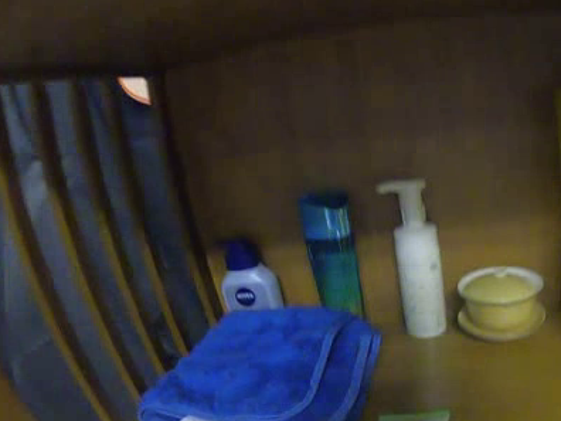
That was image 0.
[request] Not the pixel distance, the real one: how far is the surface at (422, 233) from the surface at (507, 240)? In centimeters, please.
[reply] Approximately 9.7 centimetres.
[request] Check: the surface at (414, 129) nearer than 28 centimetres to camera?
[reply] Nope.
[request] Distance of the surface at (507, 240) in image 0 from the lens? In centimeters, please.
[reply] Approximately 43.4 centimetres.
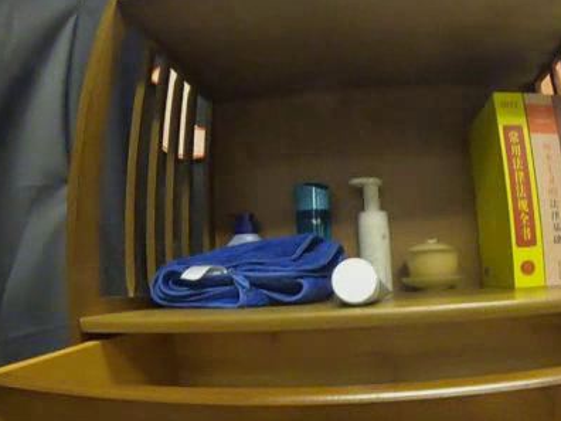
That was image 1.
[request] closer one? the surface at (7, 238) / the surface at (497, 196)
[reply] The surface at (497, 196).
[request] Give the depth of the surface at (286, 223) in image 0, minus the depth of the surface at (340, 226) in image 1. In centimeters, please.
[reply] -23.1 centimetres.
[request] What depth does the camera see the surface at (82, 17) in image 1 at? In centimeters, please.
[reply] Approximately 154.3 centimetres.
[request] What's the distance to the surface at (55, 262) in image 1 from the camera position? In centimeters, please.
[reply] Approximately 112.6 centimetres.
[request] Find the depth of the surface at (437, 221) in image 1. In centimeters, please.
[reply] Approximately 70.5 centimetres.
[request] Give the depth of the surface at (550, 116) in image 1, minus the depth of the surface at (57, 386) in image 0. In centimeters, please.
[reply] -44.1 centimetres.
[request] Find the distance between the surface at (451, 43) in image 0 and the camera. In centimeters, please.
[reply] Approximately 40.1 centimetres.
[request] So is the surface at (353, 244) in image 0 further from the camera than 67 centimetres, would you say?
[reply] Nope.
